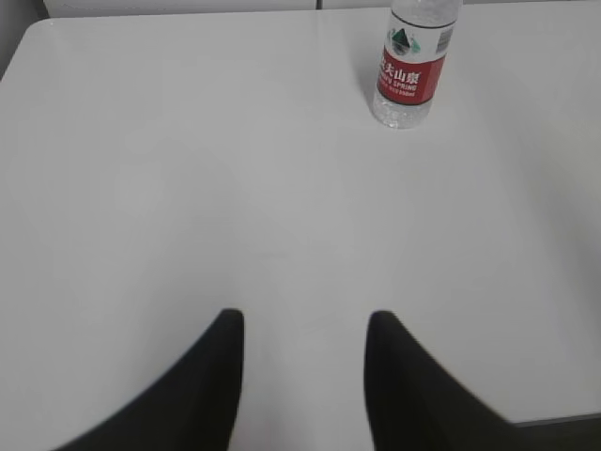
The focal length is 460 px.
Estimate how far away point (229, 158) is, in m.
0.47
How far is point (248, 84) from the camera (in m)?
0.55
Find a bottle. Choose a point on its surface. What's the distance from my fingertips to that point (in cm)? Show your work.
Where the fingertips would meet: pixel (309, 331), depth ~ 12.0 cm
Bottle: pixel (420, 28), depth ~ 41.1 cm
Ahead = object depth - fingertip depth = 41.1 - 12.0 = 29.1 cm
Right of the fingertips ~ 10.4 cm
Down from the fingertips ~ -19.2 cm
Total distance = sqrt(ahead**2 + right**2 + down**2) = sqrt(29.1**2 + 10.4**2 + (-19.2)**2) = 36.4 cm
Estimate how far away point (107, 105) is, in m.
0.52
